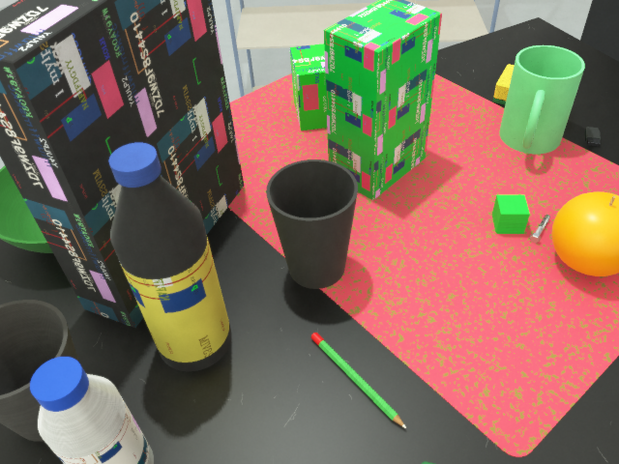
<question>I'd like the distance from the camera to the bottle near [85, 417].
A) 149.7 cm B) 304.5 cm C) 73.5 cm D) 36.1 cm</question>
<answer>D)</answer>
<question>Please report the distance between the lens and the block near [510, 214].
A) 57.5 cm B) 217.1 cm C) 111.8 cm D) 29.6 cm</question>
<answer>A)</answer>
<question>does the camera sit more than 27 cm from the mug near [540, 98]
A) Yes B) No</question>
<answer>A)</answer>
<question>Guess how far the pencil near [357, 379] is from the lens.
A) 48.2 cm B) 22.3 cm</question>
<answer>A)</answer>
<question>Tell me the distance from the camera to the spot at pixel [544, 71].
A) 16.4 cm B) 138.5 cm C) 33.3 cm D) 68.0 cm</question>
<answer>D)</answer>
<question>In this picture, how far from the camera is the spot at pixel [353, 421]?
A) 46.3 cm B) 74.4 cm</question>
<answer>A)</answer>
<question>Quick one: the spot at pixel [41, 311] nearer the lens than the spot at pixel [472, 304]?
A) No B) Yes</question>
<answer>B)</answer>
